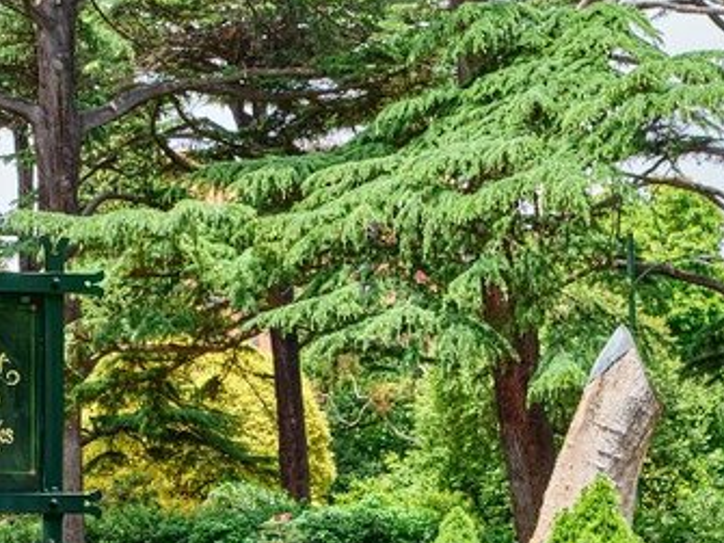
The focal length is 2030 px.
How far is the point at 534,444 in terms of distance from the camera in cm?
2462

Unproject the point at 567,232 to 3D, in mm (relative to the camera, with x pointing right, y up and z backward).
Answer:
(2260, 423, -22438)

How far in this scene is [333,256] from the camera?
23.6 meters

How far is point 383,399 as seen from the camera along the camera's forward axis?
50.2 m

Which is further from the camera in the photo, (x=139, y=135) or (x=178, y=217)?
(x=139, y=135)

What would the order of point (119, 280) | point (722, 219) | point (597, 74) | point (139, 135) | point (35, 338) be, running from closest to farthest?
point (35, 338)
point (597, 74)
point (119, 280)
point (139, 135)
point (722, 219)

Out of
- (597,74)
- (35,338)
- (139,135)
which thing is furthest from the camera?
(139,135)

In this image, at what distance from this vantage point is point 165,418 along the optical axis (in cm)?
3419

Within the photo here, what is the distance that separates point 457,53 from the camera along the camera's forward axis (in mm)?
23675

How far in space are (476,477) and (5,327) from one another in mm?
27340

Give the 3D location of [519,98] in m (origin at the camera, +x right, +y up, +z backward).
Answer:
(1.72, 1.87, -22.29)

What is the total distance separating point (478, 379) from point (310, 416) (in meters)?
14.0

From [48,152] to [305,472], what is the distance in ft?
25.9

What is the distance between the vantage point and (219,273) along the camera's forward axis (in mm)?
24375

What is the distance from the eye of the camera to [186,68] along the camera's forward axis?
32.3 metres

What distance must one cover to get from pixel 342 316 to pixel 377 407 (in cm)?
2745

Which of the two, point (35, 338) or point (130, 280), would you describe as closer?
point (35, 338)

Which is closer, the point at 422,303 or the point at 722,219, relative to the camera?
the point at 422,303

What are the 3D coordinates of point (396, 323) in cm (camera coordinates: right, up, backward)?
(38, -57, -2211)

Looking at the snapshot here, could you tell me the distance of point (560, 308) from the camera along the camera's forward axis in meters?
23.6

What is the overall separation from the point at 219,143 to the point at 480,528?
7350 mm

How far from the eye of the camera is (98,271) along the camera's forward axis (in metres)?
9.01

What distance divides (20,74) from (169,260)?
8.23 meters
